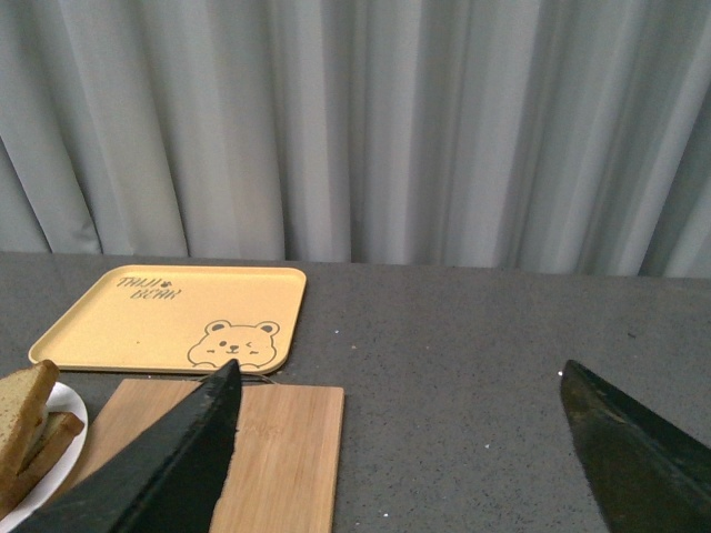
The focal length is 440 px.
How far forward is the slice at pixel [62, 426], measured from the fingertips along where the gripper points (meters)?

Around 0.189 m to go.

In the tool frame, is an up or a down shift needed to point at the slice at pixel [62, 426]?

Move the gripper down.

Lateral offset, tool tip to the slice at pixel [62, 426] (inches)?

10.5 in left, roughly.

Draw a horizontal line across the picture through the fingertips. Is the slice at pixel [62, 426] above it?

No.

